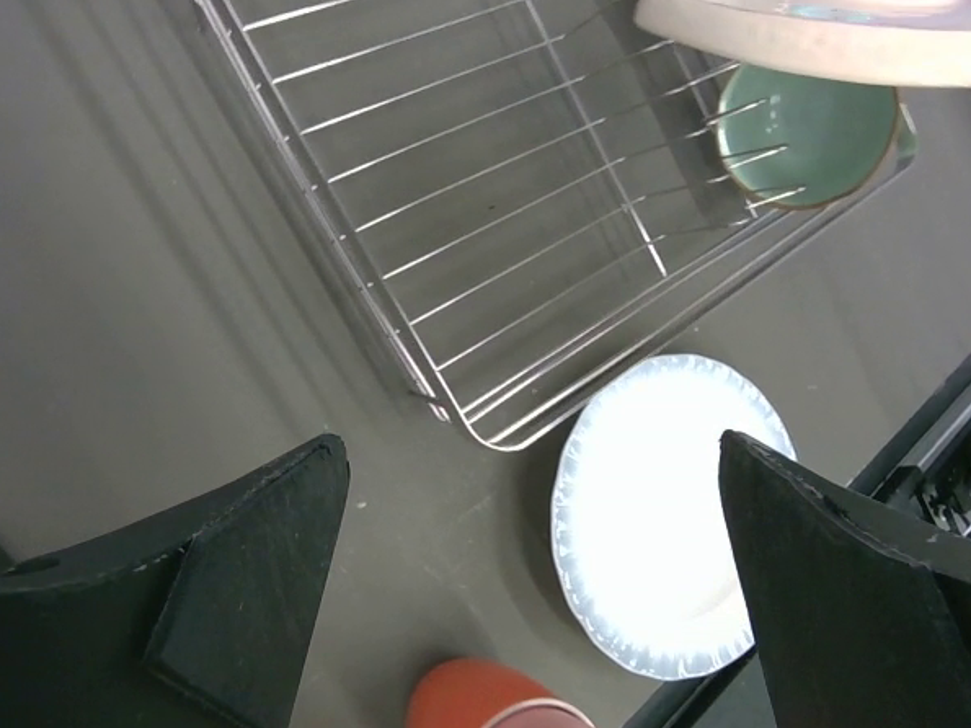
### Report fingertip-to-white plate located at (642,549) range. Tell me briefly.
Around 31.6 centimeters to the white plate located at (642,549).

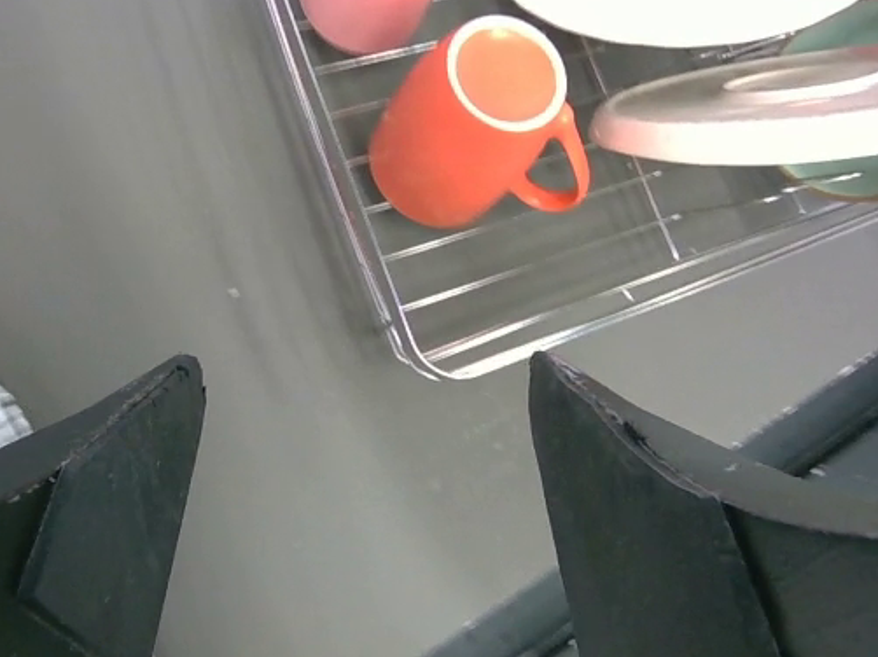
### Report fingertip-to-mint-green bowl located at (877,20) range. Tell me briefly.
Around 41.2 centimeters to the mint-green bowl located at (877,20).

